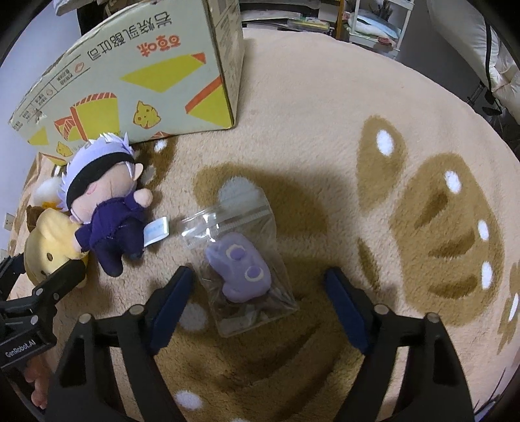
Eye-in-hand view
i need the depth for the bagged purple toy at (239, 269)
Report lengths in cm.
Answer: 10.7 centimeters
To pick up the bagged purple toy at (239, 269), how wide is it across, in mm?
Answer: 50 millimeters
